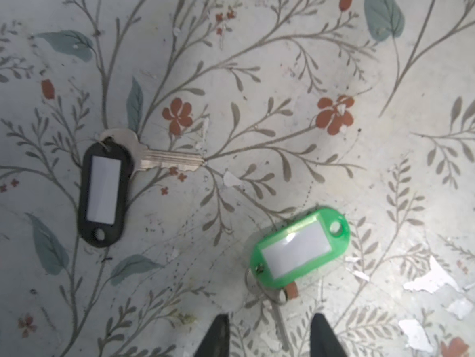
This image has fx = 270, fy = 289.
If x increases rightward in the image, is the image x of the bright green tag seen at <298, 251> minus the image x of the white insert positive or negative? Answer: positive
Turn the image a quarter turn counterclockwise. Which of the white insert or the bright green tag seen at <298, 251> would then be further left? Answer: the white insert
Nudge the white insert a little leftward in the picture: are the bright green tag seen at <298, 251> and the white insert then further apart or closer together? Answer: further apart
Would a line sliding down from the top of the photo reach the bright green tag seen at <298, 251> before the white insert? Answer: no
